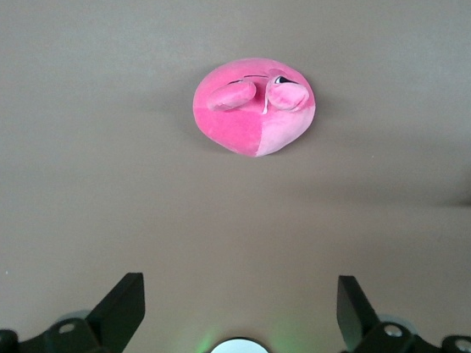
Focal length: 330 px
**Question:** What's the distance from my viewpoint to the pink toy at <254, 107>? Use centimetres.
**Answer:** Approx. 43.2 cm.

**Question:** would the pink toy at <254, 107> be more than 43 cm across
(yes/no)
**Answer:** No.

